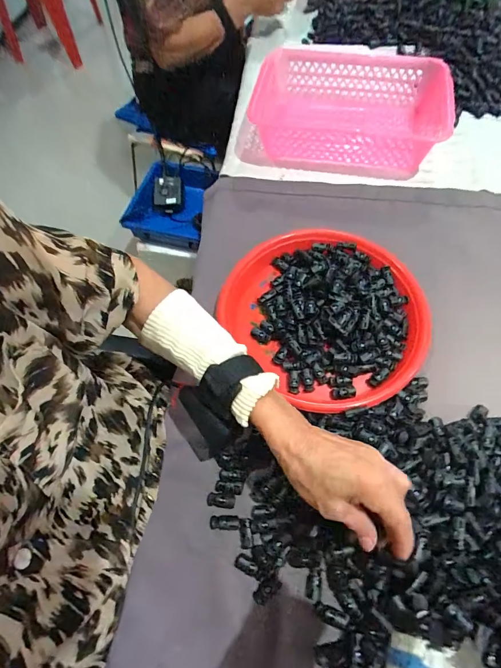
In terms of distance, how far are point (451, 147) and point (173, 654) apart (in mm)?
807

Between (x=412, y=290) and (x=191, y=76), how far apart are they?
2.474ft

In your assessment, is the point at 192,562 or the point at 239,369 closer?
the point at 239,369

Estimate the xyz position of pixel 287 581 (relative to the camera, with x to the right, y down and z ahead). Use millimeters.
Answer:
(36, 239, 349)

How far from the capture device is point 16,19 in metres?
1.695

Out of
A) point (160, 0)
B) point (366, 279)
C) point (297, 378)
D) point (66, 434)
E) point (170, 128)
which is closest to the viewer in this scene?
point (66, 434)

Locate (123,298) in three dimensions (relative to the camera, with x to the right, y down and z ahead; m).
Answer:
(-0.113, -0.032, 0.322)

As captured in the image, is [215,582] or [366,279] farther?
[366,279]

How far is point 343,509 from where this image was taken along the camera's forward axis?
0.288 metres

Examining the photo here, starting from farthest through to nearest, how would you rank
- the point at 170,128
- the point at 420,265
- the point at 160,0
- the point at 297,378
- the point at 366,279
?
the point at 170,128
the point at 160,0
the point at 420,265
the point at 366,279
the point at 297,378

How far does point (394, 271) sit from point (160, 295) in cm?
31.9

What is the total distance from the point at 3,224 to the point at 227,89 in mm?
790

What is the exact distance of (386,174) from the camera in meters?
0.614

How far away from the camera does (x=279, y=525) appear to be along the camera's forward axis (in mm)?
363

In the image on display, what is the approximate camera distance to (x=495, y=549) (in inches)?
12.63

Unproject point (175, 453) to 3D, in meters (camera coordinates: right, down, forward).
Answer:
(-0.083, 0.133, 0.403)

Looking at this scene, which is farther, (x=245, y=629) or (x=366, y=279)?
(x=366, y=279)

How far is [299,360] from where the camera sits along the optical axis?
17.36 inches

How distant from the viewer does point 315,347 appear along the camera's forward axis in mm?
441

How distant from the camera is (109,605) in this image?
0.314m

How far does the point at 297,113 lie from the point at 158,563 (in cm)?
78.8

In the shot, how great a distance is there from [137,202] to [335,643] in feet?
3.271

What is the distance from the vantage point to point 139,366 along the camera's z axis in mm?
464
